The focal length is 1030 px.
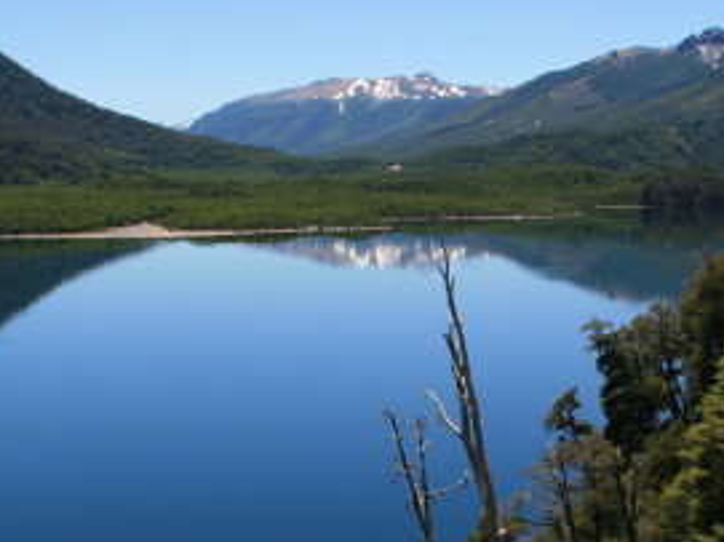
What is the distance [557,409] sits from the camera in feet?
116

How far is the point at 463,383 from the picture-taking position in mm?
12206

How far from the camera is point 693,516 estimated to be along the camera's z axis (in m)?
29.4

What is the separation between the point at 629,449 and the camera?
44.5 meters

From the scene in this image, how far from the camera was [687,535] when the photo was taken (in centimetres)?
3071

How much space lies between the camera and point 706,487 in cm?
2898

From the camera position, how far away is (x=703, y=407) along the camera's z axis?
3049 centimetres

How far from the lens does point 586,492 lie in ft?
98.5
